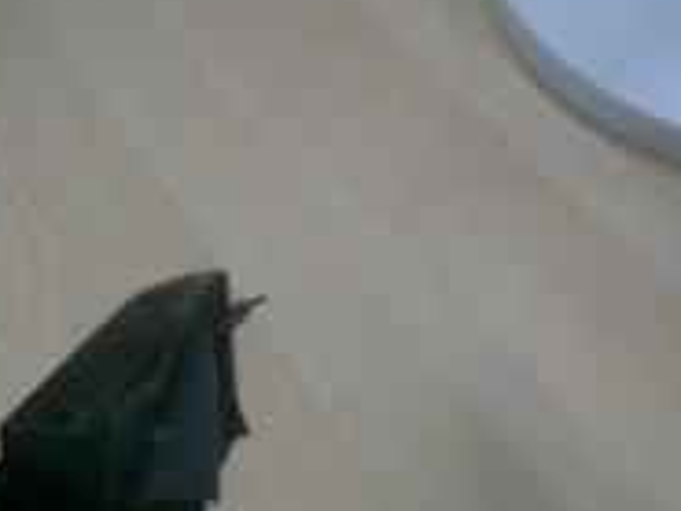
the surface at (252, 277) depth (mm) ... 204
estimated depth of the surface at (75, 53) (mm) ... 261
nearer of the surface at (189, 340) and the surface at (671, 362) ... surface at (189, 340)
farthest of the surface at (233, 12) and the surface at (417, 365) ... surface at (233, 12)
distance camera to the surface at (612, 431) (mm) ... 164
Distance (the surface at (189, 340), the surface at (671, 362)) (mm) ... 121
